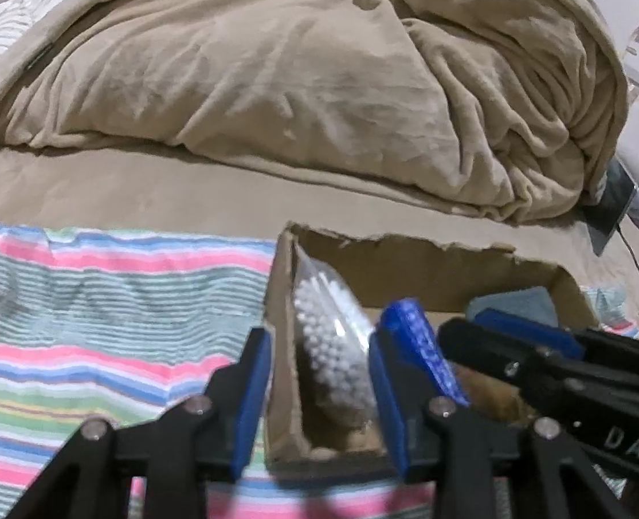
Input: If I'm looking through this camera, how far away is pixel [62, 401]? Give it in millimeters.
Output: roughly 149 millimeters
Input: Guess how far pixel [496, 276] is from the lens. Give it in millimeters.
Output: roughly 250 millimeters
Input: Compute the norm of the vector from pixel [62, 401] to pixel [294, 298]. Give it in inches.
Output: roughly 5.9 inches
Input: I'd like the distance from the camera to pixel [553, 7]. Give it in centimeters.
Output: roughly 29.0 centimeters
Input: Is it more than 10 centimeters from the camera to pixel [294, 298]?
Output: yes
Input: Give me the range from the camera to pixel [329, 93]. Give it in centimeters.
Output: roughly 34.4 centimeters
